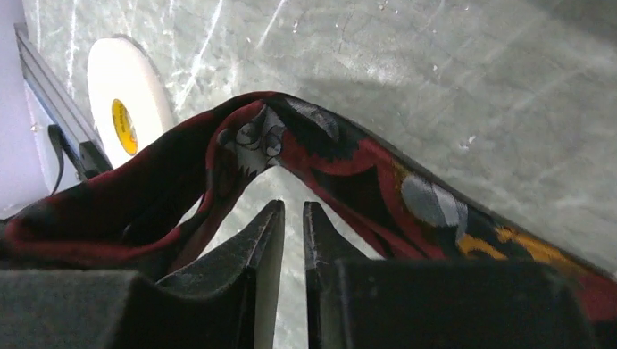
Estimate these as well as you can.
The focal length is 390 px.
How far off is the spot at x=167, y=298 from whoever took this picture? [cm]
Depth: 4.2 centimetres.
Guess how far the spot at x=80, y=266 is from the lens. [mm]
Somewhere near 92 millimetres.
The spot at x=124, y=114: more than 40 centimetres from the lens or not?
No
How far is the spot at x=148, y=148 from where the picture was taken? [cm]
The depth is 11.1 centimetres.
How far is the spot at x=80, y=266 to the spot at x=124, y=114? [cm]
That's roughly 21.9 centimetres.
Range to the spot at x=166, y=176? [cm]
11.2 centimetres, roughly.
